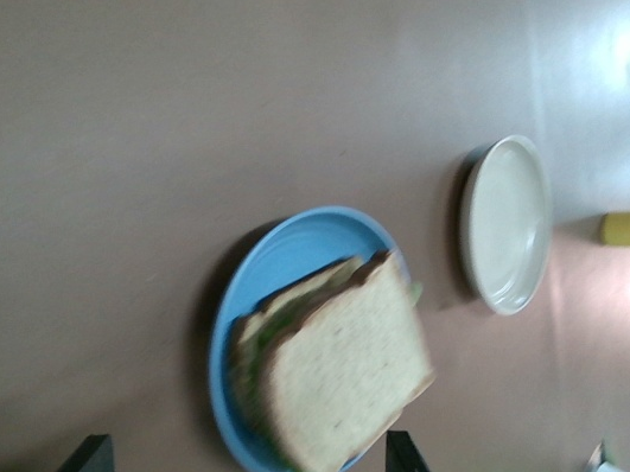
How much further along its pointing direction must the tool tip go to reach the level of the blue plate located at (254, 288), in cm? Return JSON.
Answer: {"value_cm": 15.1}
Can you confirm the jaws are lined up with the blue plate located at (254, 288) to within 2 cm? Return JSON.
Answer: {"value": false}
